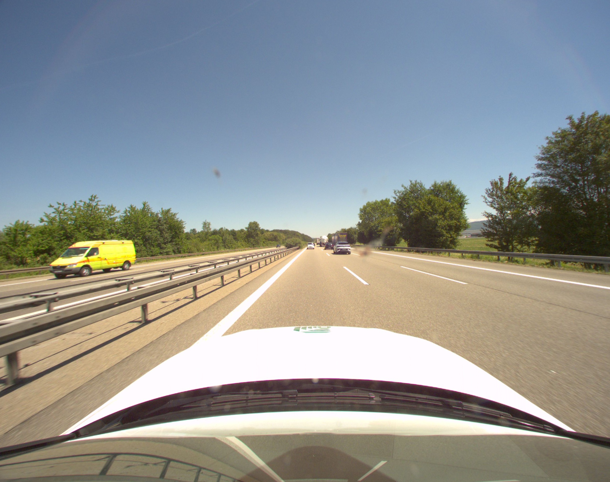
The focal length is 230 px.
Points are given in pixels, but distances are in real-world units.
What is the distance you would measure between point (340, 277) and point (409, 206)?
33530 millimetres

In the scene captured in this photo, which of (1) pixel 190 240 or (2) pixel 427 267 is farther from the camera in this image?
(1) pixel 190 240

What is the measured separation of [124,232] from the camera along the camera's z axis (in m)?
32.5

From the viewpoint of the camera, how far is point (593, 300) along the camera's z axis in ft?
18.5

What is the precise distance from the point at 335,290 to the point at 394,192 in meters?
38.6

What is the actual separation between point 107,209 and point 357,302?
34.3 metres

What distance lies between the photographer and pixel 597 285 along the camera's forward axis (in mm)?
7735

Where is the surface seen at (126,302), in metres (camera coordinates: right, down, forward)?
(-3.03, 1.03, 3.80)

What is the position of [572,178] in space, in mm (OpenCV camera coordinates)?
(17752, -4094, 15407)

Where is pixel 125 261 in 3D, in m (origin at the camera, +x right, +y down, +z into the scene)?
(-15.84, 1.88, 19.71)

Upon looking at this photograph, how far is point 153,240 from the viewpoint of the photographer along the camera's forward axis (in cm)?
3591

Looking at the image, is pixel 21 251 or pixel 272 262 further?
pixel 21 251

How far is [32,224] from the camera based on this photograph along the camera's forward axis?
69.2 feet

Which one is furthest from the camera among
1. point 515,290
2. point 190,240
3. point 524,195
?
point 190,240

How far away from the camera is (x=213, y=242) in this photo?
193 feet

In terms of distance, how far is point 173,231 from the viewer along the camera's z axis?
138ft

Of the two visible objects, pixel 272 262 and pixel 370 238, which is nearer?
pixel 272 262

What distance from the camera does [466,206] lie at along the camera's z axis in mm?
35584

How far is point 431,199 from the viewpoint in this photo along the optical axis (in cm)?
3297

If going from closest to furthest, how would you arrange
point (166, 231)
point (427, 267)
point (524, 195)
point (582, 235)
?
1. point (427, 267)
2. point (582, 235)
3. point (524, 195)
4. point (166, 231)

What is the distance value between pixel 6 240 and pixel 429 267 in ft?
112

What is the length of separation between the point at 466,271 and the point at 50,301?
571 inches

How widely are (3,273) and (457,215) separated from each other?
4519 centimetres
